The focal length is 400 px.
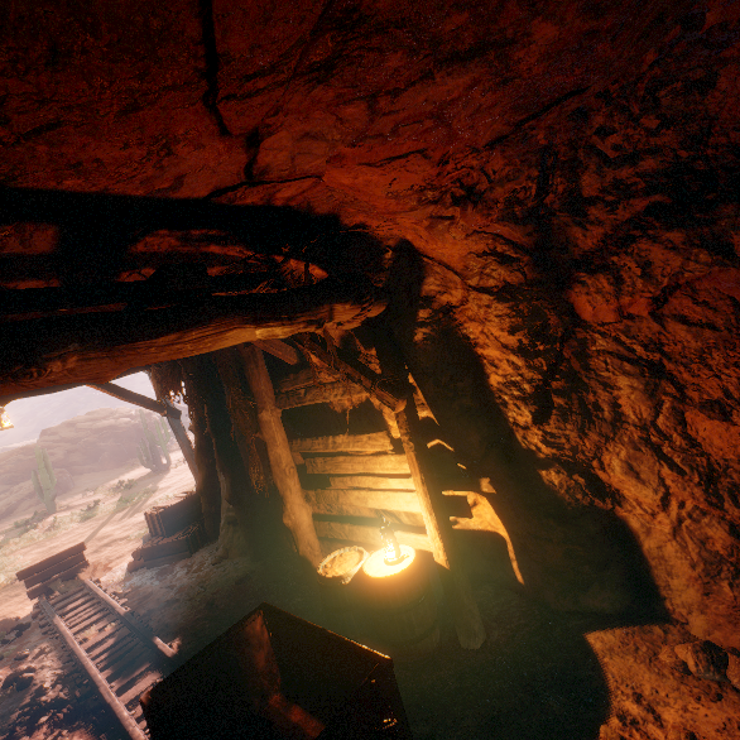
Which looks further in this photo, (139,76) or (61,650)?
(61,650)

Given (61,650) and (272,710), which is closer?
(272,710)

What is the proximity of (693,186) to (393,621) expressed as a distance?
448cm

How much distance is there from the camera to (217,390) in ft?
23.2

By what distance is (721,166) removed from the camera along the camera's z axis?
101 inches

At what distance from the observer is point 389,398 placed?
4.10 metres

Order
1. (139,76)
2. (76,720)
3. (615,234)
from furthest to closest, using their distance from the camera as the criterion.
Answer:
(76,720) → (615,234) → (139,76)

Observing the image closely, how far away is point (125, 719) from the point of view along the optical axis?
450 cm

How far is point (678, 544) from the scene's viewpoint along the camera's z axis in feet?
11.7

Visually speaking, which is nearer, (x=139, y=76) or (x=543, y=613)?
(x=139, y=76)

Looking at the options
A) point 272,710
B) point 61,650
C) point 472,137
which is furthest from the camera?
point 61,650

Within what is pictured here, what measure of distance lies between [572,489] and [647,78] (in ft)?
10.8

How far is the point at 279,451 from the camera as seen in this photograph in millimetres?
6036

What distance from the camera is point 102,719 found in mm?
4720

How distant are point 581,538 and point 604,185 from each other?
330 centimetres

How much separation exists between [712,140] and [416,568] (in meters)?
4.29

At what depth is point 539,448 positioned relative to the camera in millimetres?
3884

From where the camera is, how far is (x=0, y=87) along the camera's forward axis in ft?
3.81

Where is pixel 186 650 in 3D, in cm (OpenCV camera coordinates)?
(-248, 378, 550)

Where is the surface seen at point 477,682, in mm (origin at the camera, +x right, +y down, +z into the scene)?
(1030, 2981, 3926)

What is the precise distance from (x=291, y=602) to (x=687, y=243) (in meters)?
6.33

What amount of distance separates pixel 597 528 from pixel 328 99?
432 cm

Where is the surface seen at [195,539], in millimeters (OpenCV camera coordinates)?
(-3794, 3673, 8807)
